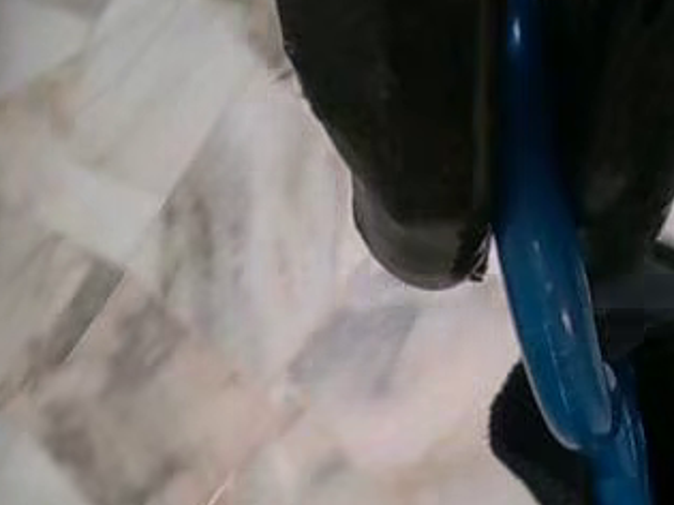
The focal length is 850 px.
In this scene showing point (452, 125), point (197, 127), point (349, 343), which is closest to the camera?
point (452, 125)

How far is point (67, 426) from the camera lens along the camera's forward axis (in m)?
1.087

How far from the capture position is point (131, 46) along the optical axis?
1.095 meters

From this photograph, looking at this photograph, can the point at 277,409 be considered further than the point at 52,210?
No

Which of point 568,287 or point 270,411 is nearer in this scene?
point 568,287

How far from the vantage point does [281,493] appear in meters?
0.894

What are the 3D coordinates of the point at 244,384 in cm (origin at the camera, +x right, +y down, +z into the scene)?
(-10.0, 14.5, 94.0)

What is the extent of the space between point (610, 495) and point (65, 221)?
1.090 metres

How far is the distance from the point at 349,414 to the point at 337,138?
0.813 meters

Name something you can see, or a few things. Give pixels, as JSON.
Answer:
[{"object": "blue hanger", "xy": [553, 311]}]

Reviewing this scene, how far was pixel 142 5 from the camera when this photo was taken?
109.0 cm

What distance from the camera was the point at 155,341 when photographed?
1.020 metres

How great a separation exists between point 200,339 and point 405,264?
0.915 m

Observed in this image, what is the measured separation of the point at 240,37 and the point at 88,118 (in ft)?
0.823

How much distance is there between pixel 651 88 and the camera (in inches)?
2.48

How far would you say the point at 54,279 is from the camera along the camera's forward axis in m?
1.129

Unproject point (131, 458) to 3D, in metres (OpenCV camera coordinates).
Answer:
(-0.243, 0.246, 1.017)

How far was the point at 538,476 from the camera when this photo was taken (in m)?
0.104
